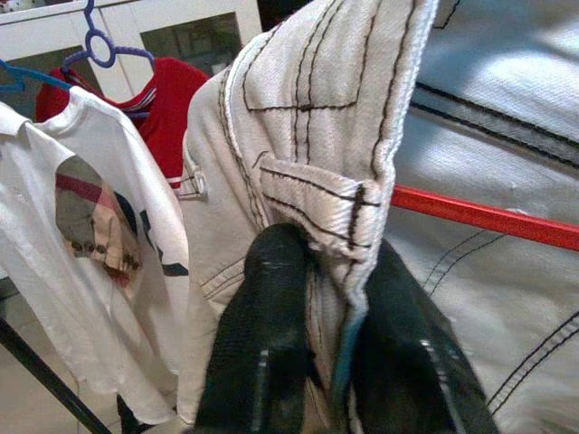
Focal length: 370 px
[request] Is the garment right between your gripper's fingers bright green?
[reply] No, it is a whitish garment with dark stitching.
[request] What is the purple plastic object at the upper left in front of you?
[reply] A clothes hanger
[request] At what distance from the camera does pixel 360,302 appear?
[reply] 2.5 inches
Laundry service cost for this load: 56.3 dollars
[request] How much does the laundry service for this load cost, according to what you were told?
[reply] The laundry service for this load costs 56.3 dollars.
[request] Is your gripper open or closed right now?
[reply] Closed on the fabric
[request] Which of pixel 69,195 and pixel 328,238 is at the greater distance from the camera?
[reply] pixel 69,195
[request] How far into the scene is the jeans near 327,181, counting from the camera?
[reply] 2.8 inches
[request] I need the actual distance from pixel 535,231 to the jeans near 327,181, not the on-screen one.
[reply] 2.0 inches
